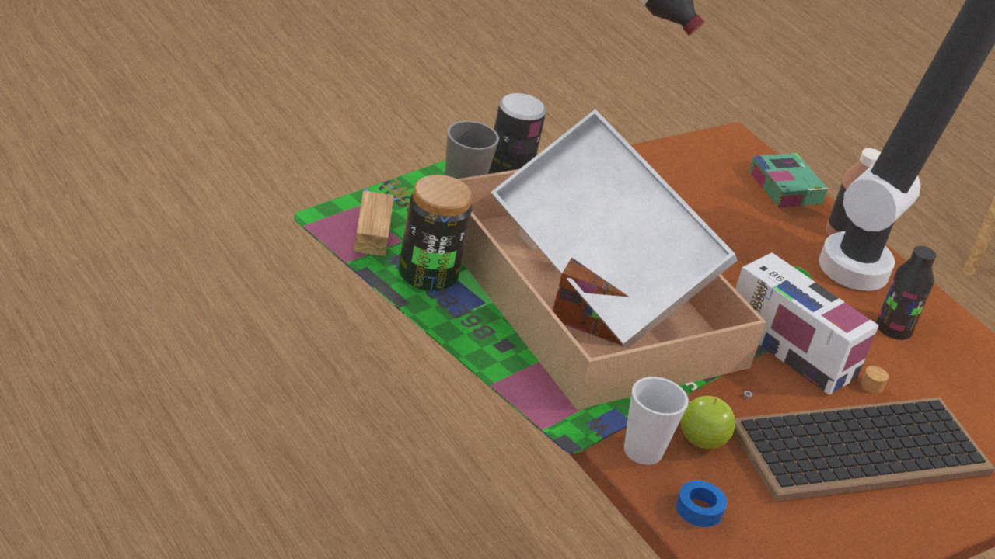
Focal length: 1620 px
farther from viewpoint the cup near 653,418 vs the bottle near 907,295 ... bottle
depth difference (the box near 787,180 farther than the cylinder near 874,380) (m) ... 0.34
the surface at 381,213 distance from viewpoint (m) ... 2.12
